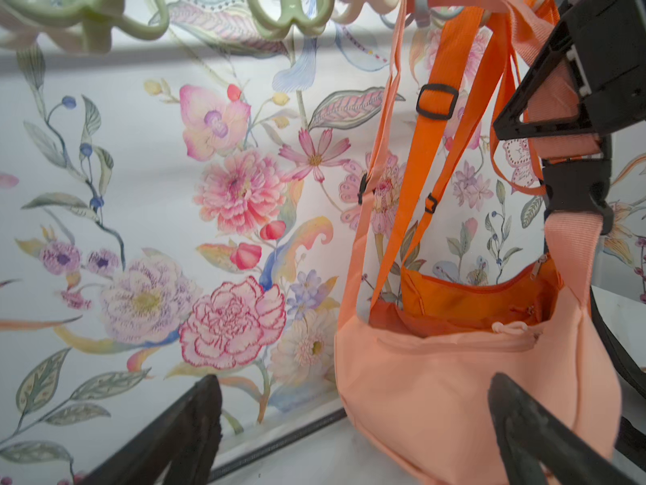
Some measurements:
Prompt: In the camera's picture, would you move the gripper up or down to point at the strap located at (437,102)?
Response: up

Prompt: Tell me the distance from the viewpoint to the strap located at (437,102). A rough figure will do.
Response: 0.28 m

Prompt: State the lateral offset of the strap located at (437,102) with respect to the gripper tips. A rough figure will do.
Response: right by 0.08 m

